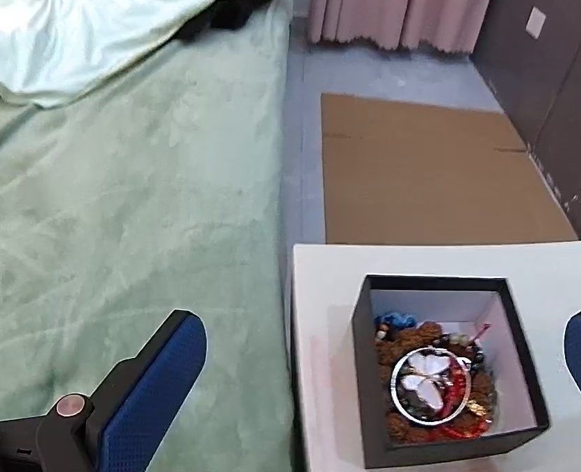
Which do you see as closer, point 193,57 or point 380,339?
point 380,339

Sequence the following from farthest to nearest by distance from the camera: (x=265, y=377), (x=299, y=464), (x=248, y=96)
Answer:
(x=248, y=96) → (x=265, y=377) → (x=299, y=464)

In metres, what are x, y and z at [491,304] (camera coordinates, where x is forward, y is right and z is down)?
(0.289, 0.145, 0.053)

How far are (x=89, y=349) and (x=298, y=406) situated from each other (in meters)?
0.157

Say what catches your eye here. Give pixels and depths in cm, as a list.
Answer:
- bed [54, 206]: 37.5 cm

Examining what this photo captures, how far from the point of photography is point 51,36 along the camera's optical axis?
52.8 centimetres

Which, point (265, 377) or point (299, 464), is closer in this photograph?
point (299, 464)

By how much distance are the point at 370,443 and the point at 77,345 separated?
21.6 centimetres

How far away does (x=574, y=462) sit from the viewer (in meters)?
0.232

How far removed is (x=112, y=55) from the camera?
1.775ft

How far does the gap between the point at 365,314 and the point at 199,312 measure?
0.421 feet

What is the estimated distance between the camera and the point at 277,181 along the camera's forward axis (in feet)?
1.449

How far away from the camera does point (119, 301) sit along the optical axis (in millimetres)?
315

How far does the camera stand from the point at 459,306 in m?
0.298

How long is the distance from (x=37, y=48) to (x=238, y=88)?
0.318 metres

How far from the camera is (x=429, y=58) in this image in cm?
164.7

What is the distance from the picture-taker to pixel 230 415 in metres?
0.267

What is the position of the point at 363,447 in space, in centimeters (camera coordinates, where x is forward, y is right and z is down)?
(25.2, 4.0, 13.8)
